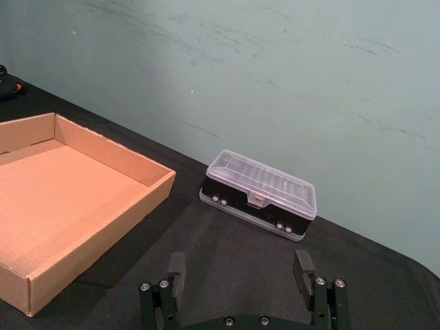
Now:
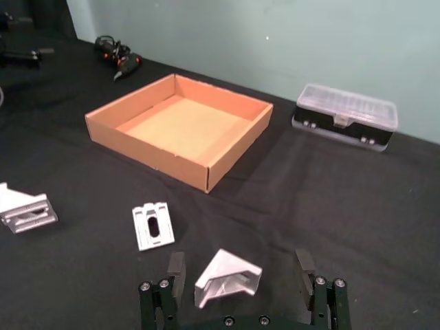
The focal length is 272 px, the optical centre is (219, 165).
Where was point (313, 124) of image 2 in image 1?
[224, 201]
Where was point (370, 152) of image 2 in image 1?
[286, 240]
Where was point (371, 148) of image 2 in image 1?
[287, 236]
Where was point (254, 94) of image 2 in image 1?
[163, 152]
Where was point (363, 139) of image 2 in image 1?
[279, 225]
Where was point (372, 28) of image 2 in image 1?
[293, 102]
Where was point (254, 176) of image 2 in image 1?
[126, 279]
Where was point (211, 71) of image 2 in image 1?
[128, 115]
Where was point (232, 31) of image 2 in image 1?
[155, 77]
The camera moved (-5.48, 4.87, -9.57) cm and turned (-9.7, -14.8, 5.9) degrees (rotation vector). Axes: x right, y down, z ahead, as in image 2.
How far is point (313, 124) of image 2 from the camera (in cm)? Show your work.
In image 1: (224, 201)
Lens distortion: small
Corrected for the turn = (224, 201) rotated by (9.7, 14.8, -5.9) degrees = (297, 151)
Shift in y = 151 − 124 = 27 px
Pixels from centre = 151 − 165 = -14 px
Depth = (focal length × move down − pixels from centre × move ahead) / shift = (272 × 4.87 − (-14) × (-9.57)) / 27 = (1324.64 − 133.98) / 27 = 1190.66 / 27 = 44.1 cm
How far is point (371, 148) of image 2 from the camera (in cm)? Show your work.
In image 1: (287, 236)
Lens distortion: small
Corrected for the turn = (287, 236) rotated by (9.7, 14.8, -5.9) degrees = (371, 182)
Shift in y = 182 − 148 = 34 px
Pixels from centre = 182 − 165 = 17 px
Depth = (focal length × move down − pixels from centre × move ahead) / shift = (272 × 4.87 − 17 × (-9.57)) / 34 = (1324.64 − (-162.69)) / 34 = 1487.33 / 34 = 43.7 cm
